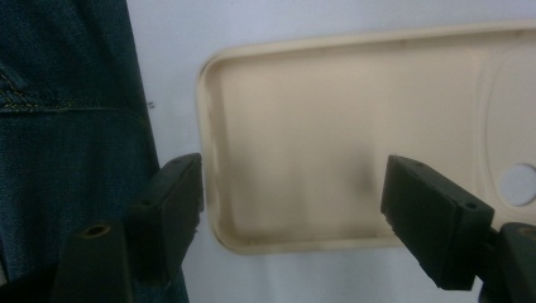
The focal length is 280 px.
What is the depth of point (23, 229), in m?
0.144
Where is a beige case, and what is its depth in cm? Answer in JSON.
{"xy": [317, 105], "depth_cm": 11.6}
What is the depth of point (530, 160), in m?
0.114
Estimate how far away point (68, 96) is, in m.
0.167
